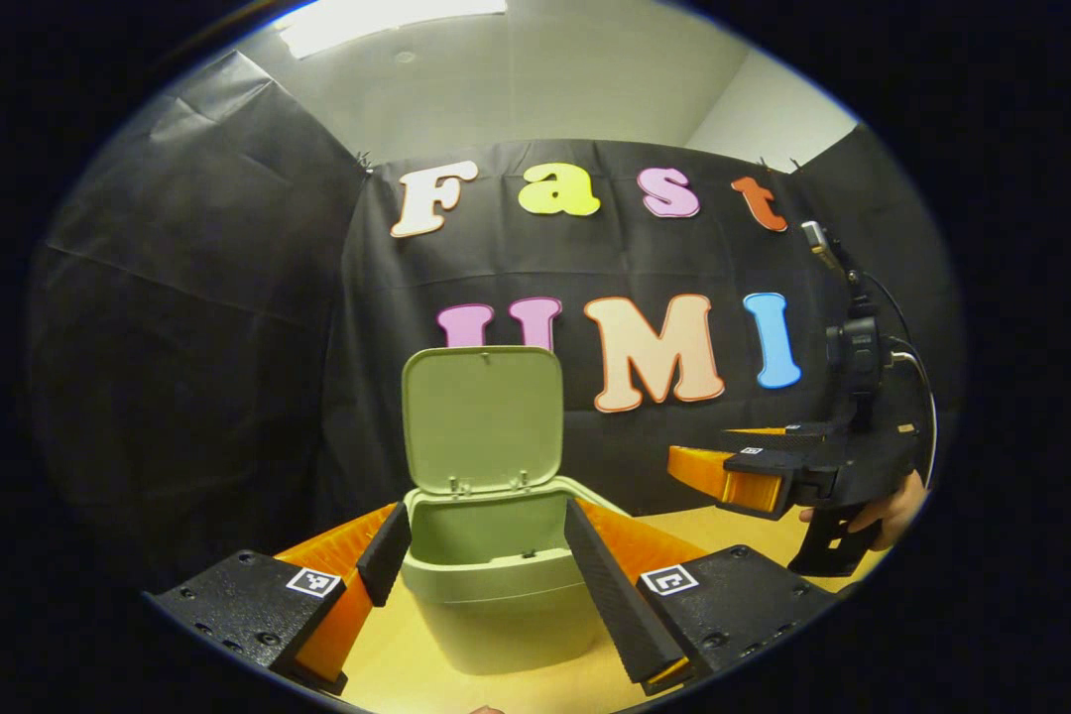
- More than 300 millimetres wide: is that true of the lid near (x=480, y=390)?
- No
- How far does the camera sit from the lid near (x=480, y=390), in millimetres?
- ~366 millimetres
